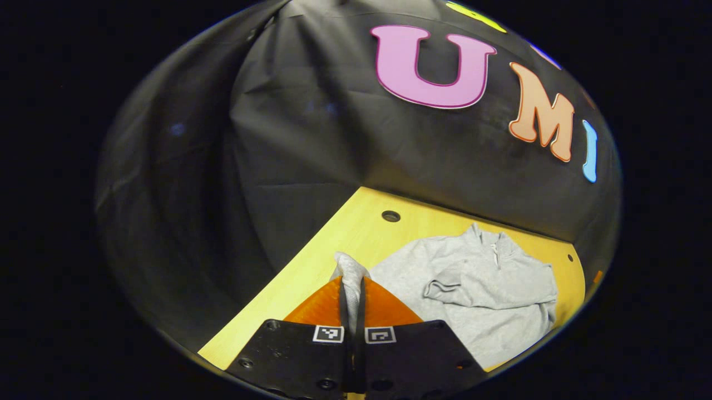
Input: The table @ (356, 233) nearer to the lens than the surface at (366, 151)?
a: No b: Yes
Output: b
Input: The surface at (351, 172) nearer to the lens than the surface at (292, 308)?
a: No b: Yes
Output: a
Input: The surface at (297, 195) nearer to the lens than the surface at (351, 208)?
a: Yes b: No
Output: b
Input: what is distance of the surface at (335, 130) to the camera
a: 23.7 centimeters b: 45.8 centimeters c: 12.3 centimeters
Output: b
